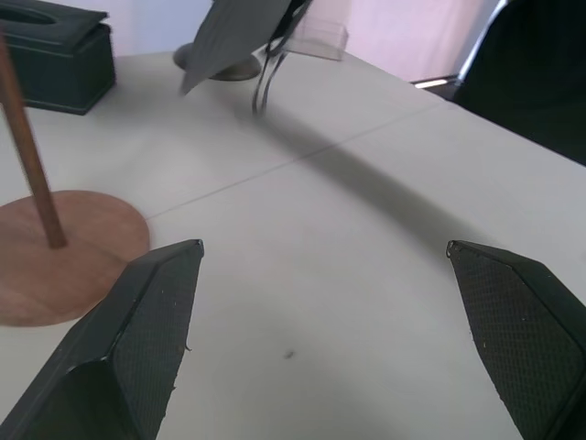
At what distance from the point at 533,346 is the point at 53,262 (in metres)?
0.313

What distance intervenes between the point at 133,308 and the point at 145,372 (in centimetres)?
1.2

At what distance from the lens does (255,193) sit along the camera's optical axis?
397mm

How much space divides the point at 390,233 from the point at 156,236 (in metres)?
0.237

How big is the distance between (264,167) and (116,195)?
0.546 feet

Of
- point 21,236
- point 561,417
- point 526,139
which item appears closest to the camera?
point 561,417

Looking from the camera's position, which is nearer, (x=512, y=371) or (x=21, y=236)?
(x=512, y=371)

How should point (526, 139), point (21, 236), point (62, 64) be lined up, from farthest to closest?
1. point (526, 139)
2. point (62, 64)
3. point (21, 236)

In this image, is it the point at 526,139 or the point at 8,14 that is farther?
the point at 526,139

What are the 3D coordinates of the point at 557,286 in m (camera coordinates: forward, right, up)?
(0.072, 0.053, -0.013)

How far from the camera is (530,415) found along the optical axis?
0.067 meters

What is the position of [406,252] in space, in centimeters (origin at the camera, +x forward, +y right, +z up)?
(37.0, 11.5, -3.2)

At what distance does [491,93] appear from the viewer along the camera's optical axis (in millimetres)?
797

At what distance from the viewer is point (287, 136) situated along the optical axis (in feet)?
1.644

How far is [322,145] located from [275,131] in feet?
0.226

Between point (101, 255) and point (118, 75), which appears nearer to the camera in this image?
point (101, 255)

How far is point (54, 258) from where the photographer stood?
0.280 m

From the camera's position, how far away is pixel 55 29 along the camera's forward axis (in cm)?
41.2

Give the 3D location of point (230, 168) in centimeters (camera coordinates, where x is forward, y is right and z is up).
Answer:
(42.4, -7.5, 6.2)

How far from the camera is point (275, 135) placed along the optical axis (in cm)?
49.7

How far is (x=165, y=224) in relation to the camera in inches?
13.42

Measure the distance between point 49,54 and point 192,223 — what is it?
0.262 meters

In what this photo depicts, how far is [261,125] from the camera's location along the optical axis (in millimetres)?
509
